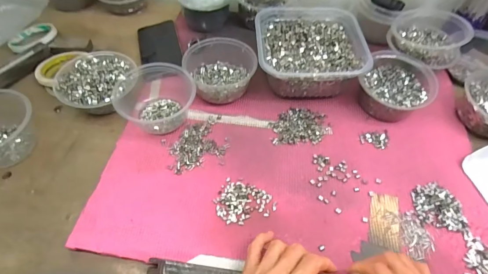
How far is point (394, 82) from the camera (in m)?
0.48
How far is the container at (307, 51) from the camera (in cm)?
55.3
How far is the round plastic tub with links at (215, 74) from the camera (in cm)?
53.1
